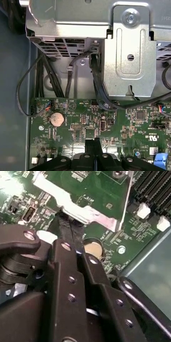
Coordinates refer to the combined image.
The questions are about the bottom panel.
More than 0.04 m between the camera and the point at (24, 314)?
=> Yes
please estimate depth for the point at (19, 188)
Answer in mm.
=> I'd estimate 187 mm.
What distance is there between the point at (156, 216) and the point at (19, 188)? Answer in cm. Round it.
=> ~11 cm
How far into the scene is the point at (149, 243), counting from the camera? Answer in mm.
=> That's 229 mm.
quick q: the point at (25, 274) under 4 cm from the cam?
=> No
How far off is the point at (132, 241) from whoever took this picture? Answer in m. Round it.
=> Roughly 0.23 m.
